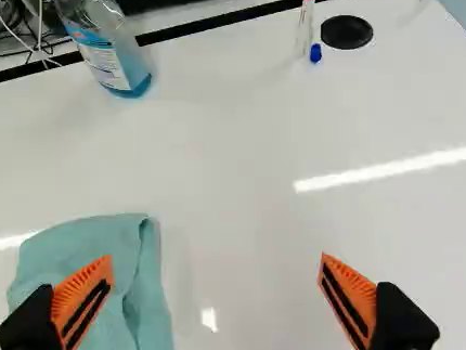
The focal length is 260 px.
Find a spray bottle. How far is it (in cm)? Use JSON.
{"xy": [136, 76], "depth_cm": 41.9}
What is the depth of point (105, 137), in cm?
42.2
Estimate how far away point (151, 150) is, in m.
0.401
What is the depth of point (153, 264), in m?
0.320
